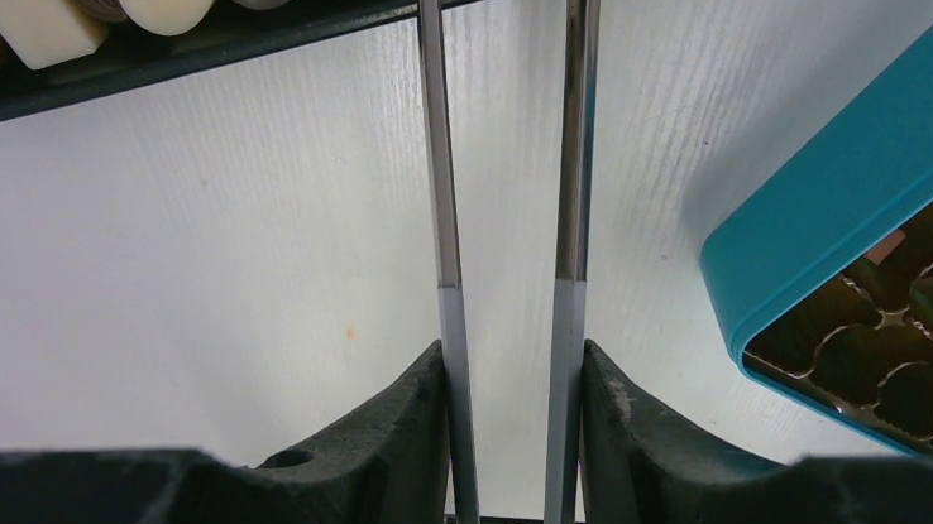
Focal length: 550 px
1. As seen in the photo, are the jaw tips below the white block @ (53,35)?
Yes.
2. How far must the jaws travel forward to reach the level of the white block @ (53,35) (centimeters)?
9.3 cm.
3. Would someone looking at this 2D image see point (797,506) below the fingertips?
Yes.
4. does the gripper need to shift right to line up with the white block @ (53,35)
No.
